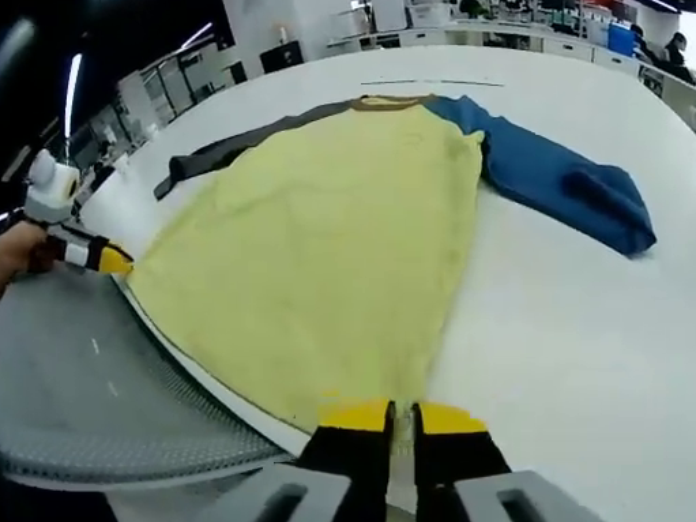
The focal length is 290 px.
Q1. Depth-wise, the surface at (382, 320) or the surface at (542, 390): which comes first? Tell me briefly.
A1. The surface at (542, 390), by the look of it.

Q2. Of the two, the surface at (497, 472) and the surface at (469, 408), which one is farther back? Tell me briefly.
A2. The surface at (469, 408) is further away.

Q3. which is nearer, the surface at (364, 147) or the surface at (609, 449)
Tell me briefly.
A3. The surface at (609, 449) is nearer the lens.

